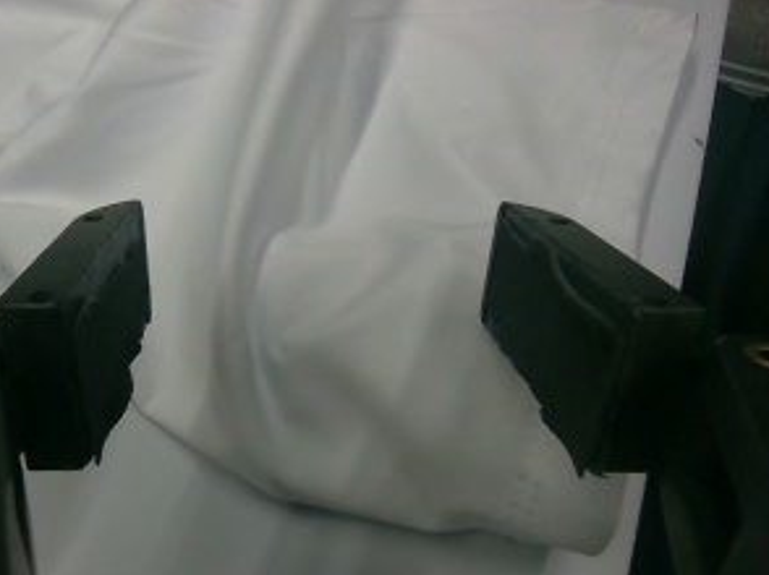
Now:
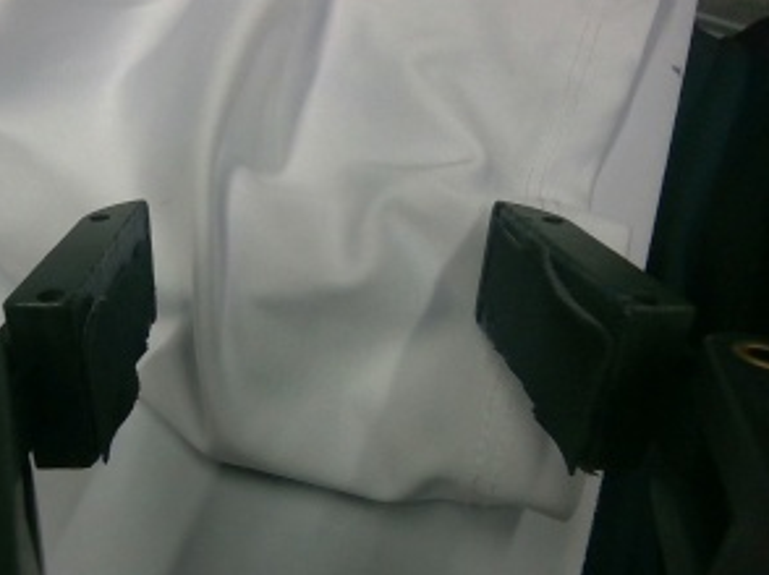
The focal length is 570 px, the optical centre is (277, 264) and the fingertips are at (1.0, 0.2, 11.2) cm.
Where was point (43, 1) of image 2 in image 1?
[111, 95]
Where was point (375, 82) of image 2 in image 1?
[413, 155]
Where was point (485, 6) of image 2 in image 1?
[519, 87]
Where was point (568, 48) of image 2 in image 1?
[594, 125]
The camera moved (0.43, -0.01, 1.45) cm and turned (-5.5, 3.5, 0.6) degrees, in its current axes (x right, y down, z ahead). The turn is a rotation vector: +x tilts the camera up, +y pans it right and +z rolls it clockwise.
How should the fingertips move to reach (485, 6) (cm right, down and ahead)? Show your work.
Match in image 1: (519, 87)
Lens distortion: small
With the camera's turn undone = (519, 87) rotated by (5.5, -3.5, -0.6) degrees = (484, 28)
Disparity in y = 28 - 6 = 22 px
Pixels from centre = 28 - 264 = -236 px
Depth = (focal length * move down - pixels from centre * move ahead) / disparity = (570 * (-0.01) - (-236) * 1.45) / 22 = (-5.7 - (-342.2)) / 22 = 336.5 / 22 = 15.3 cm
Right of the camera = (x - centre x) * depth / focal length = (485 - 277) * 15.3 / 570 = 5.6 cm
Down from the camera = (y - centre y) * depth / focal length = (6 - 264) * 15.3 / 570 = -6.9 cm
Offset = (right, down, depth) - fingertips = (5.6, -6.9, 15.3) - (1.0, 0.2, 11.2) = (4.6, -7.1, 4.1) cm
Between the fingers? no
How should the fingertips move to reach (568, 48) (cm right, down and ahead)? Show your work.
Match in image 1: (594, 125)
Lens distortion: small, but the parallax is too slight for a reliable depth
Depth by eye ~ 14.3 cm
Right of the camera = (x - centre x) * depth / focal length = (568 - 277) * 14.3 / 570 = 7.3 cm
Down from the camera = (y - centre y) * depth / focal length = (48 - 264) * 14.3 / 570 = -5.4 cm
Offset = (right, down, depth) - fingertips = (7.3, -5.4, 14.3) - (1.0, 0.2, 11.2) = (6.3, -5.6, 3.1) cm
Between the fingers? no
